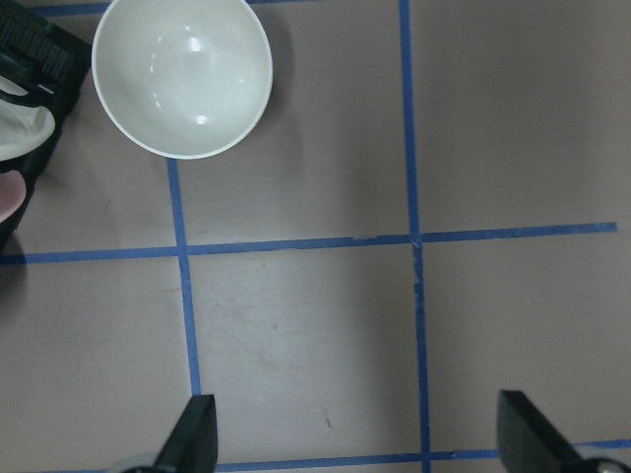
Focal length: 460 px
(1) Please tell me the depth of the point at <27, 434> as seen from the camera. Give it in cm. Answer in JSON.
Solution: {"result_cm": 49.4}
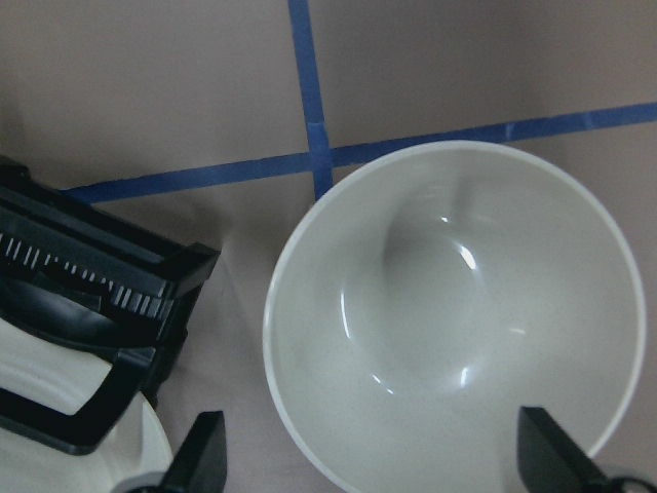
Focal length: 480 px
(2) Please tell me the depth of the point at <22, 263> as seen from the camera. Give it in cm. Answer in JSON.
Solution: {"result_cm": 21.6}
